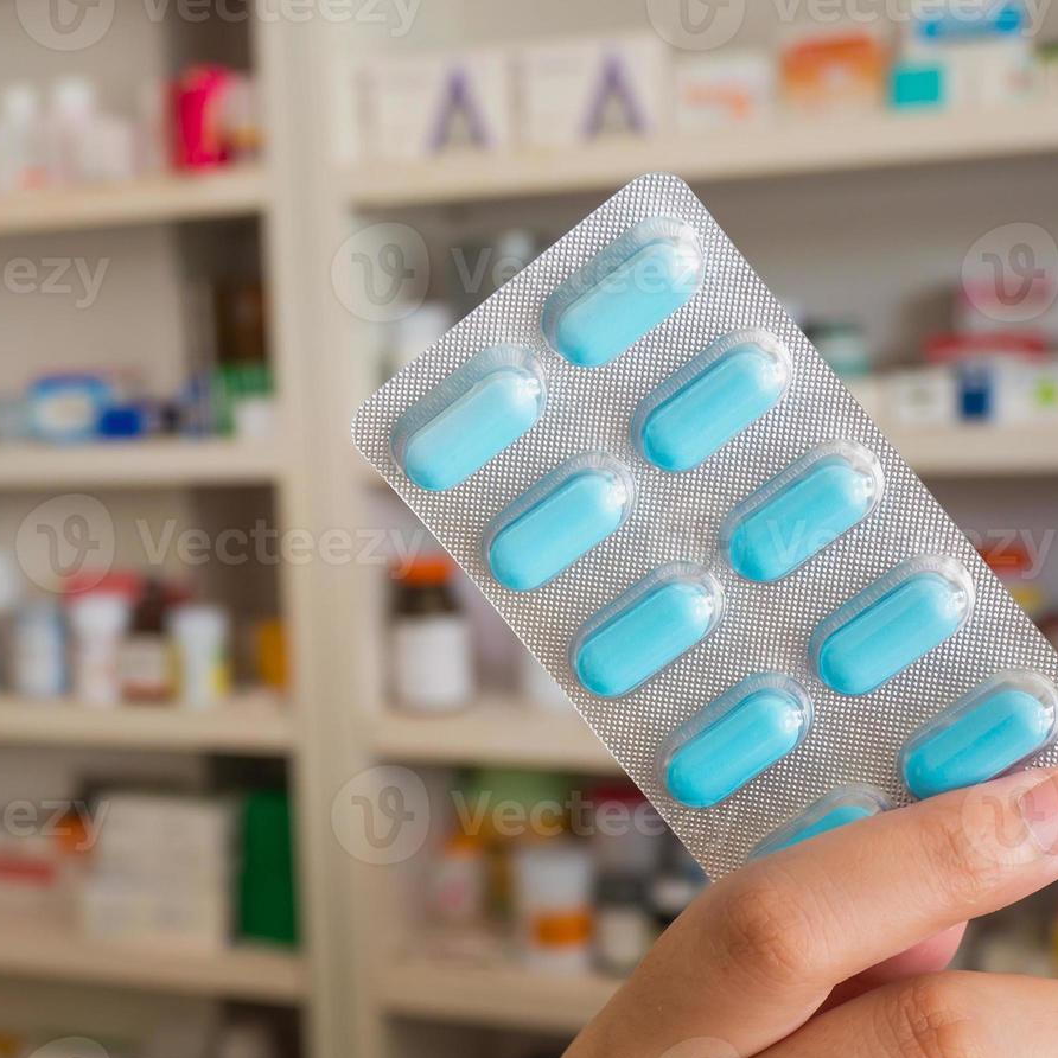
Q: Say the depth of the blister pack at (719,541).
Options: 29.0 centimetres | 17.9 centimetres | 11.1 centimetres | 6.8 centimetres
A: 29.0 centimetres
Q: Tell me the distance from the viewpoint to point (893,923).
Options: 26.8 centimetres | 13.9 centimetres
A: 26.8 centimetres
Q: Distance of the medicine pill at (624,293) from the lens?
Options: 28.6 centimetres | 16.2 centimetres
A: 28.6 centimetres
Q: From the camera, how far is point (588,410)?
Options: 42.8 centimetres | 29.1 centimetres
A: 29.1 centimetres
Q: i need the depth for point (714,760)
Options: 106.6 centimetres | 55.4 centimetres | 15.0 centimetres | 28.8 centimetres
A: 28.8 centimetres
Q: Camera distance of point (693,716)?
Options: 53.1 centimetres | 29.1 centimetres | 96.7 centimetres | 176.1 centimetres
A: 29.1 centimetres
